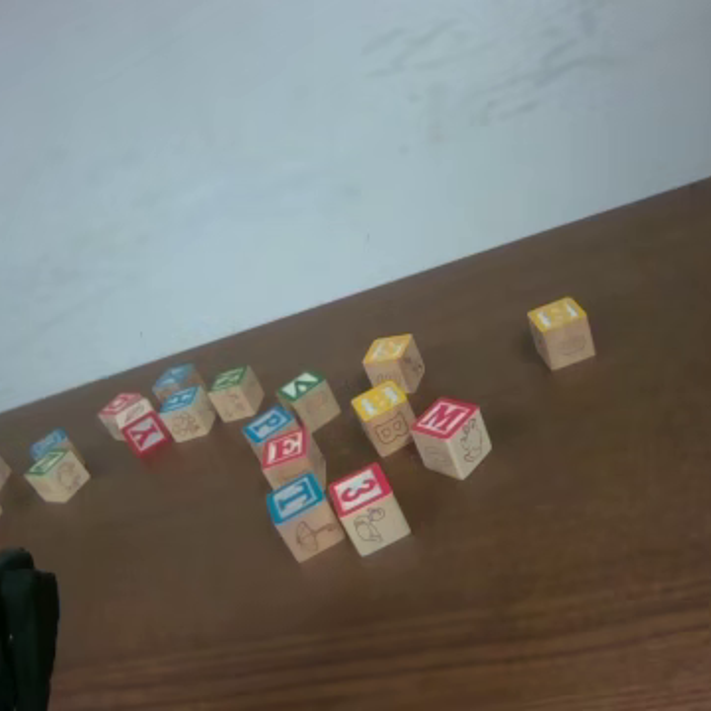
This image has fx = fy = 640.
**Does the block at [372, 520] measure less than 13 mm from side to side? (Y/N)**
N

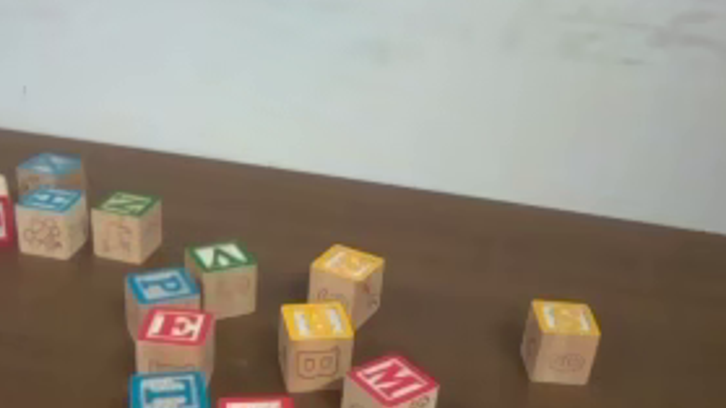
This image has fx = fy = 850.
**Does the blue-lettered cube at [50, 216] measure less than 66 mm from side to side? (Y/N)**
Y

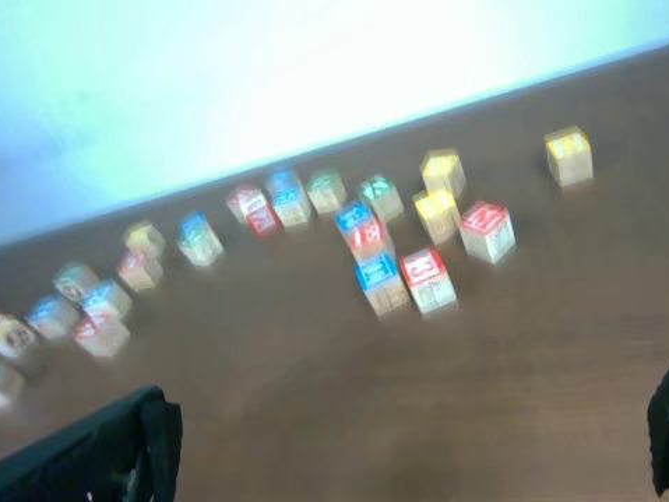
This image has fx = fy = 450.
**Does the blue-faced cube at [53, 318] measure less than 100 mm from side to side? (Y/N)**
Y

